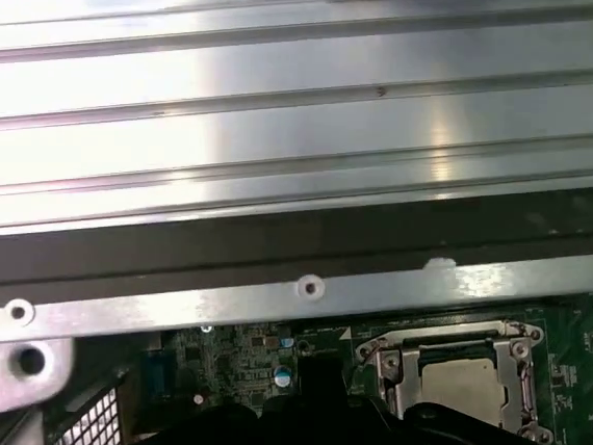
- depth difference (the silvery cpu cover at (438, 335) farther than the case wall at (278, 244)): 15 centimetres
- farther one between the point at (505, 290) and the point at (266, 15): the point at (266, 15)
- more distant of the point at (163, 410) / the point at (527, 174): the point at (527, 174)
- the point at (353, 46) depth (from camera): 25 centimetres
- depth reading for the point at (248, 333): 22 centimetres
